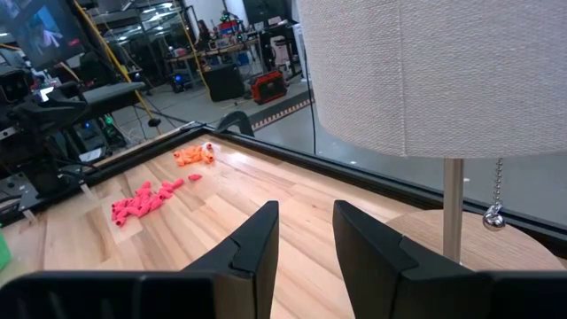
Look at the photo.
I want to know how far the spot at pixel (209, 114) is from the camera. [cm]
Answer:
437.5 cm
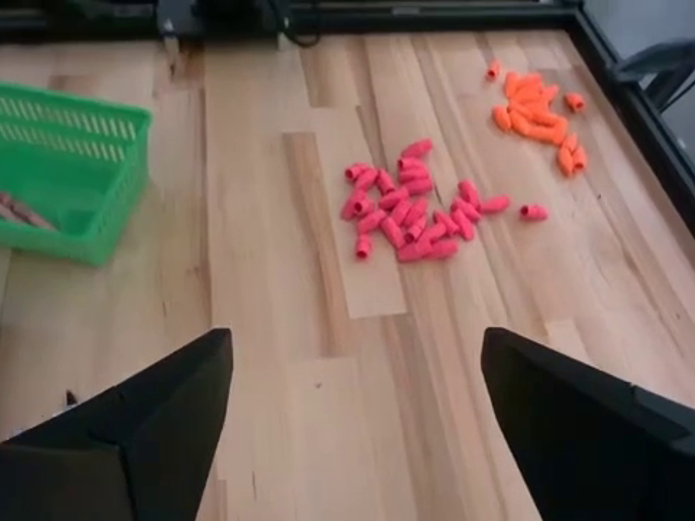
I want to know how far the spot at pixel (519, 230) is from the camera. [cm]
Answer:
38.2 cm
